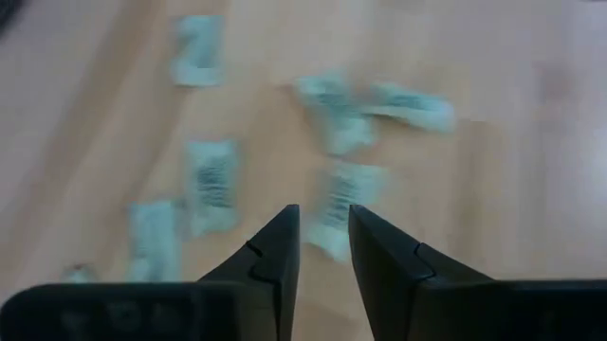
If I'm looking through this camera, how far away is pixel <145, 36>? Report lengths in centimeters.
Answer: 21.3
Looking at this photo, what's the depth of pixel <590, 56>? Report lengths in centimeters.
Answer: 22.4
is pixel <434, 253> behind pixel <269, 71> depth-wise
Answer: No.
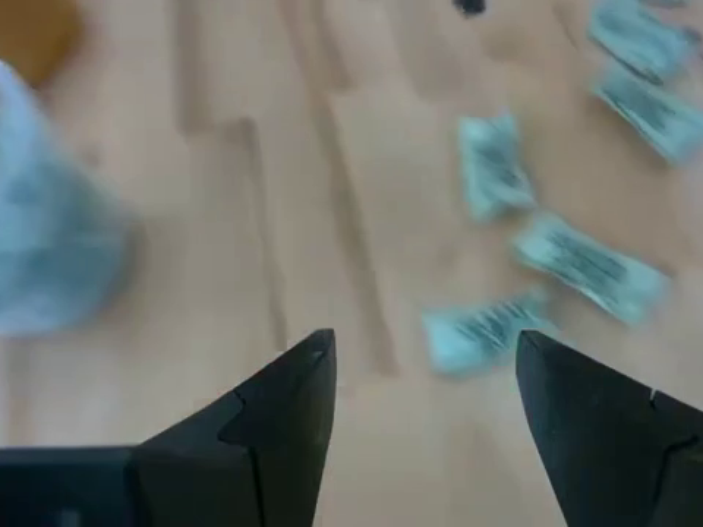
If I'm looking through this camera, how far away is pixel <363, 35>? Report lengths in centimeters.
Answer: 27.0
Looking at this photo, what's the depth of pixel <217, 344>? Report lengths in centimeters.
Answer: 21.2
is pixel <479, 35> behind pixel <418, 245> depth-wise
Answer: Yes.
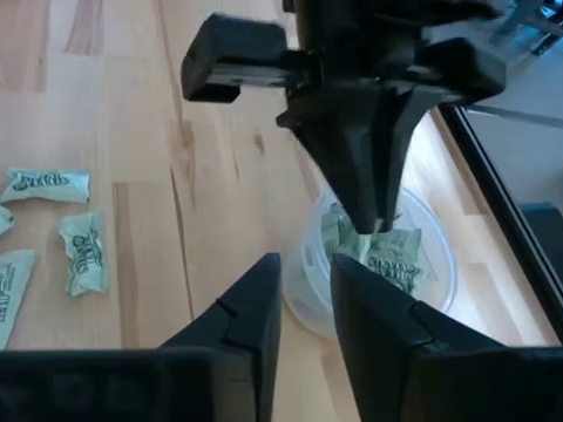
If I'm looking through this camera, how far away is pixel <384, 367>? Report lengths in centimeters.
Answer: 7.0
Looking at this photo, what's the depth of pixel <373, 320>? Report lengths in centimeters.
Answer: 7.3
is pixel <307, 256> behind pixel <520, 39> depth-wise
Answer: No.
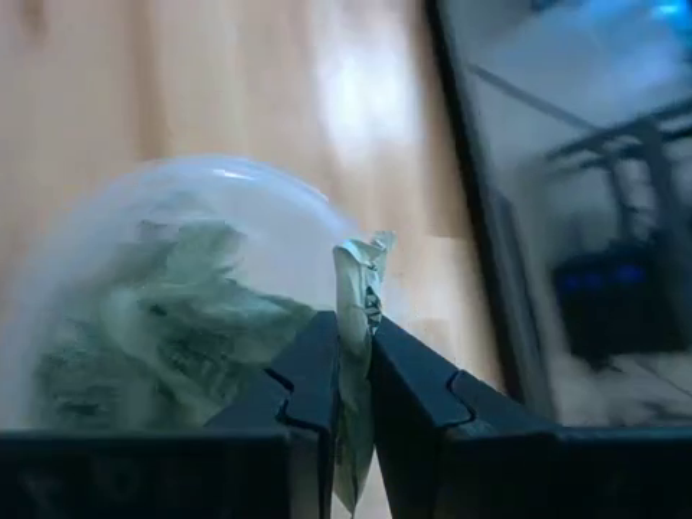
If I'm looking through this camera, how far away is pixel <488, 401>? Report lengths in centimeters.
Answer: 6.7
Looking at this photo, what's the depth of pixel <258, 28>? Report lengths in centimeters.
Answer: 24.5
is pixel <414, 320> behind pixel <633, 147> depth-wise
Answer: No.
